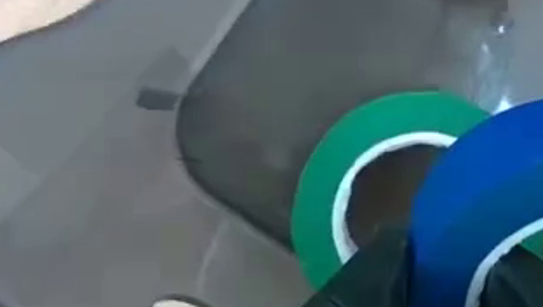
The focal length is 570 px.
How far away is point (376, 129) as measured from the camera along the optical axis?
0.150m

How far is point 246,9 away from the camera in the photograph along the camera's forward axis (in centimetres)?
17.5

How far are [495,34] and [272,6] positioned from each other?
69 mm

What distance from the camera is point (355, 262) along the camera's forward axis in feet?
0.285

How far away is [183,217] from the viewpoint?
180 mm

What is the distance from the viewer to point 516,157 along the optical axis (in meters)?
0.081

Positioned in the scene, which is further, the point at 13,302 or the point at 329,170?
the point at 13,302

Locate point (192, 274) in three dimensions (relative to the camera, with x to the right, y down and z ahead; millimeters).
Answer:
(-23, 37, 181)

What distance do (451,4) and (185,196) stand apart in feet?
0.330

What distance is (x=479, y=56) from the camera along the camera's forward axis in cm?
16.7

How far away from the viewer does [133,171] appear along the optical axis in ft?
0.594

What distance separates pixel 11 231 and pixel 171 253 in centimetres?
4.7

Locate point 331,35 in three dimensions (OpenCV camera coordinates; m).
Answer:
(0.019, -0.036, 0.172)

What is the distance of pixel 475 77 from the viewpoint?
0.551ft

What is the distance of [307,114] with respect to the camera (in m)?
0.174

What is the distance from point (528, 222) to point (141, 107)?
0.416 ft

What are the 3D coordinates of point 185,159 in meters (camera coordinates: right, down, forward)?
(-0.025, 0.002, 0.179)

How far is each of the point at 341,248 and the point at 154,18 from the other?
88mm

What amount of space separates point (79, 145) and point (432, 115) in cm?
10.5
